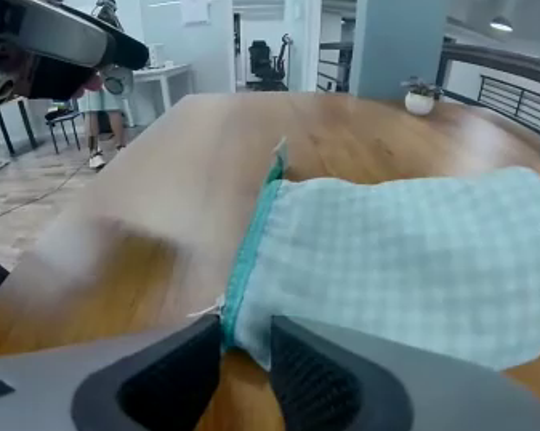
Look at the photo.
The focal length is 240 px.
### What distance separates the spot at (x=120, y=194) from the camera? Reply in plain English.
It's 208 mm away.

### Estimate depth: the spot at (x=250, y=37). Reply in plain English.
About 4431 mm.

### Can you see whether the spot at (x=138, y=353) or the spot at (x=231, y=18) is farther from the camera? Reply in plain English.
The spot at (x=231, y=18) is further.

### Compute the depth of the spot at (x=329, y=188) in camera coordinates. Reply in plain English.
It's about 183 mm away.

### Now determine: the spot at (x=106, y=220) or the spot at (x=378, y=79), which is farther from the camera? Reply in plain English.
Farther: the spot at (x=378, y=79)

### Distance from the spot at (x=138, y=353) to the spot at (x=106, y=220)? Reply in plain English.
My estimate is 153 mm.

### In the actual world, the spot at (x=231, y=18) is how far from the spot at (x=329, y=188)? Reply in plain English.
3098 mm or so.

